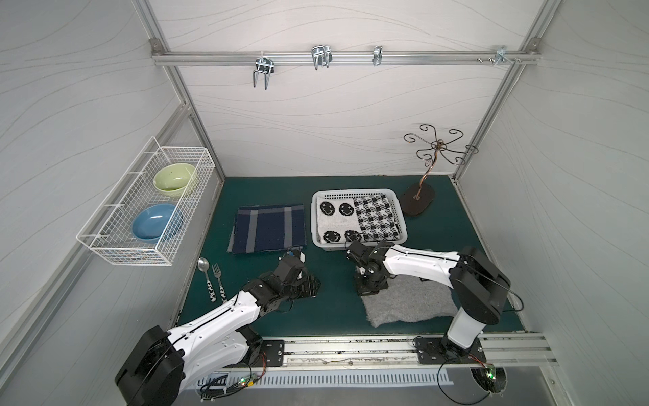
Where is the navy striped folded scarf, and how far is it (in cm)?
(256, 228), 101.3 cm
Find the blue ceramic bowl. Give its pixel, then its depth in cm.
(153, 223), 66.9 cm
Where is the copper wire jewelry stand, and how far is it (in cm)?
(416, 199), 112.4 cm
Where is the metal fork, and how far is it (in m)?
(216, 271), 0.919 m
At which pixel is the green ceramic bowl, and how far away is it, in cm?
(172, 180), 74.6 cm
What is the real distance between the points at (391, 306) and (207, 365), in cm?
54.0
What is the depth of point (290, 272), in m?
0.636
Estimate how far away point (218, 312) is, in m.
0.512
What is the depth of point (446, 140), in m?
0.893
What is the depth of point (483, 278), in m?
0.498
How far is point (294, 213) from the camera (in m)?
1.062
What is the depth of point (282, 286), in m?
0.636
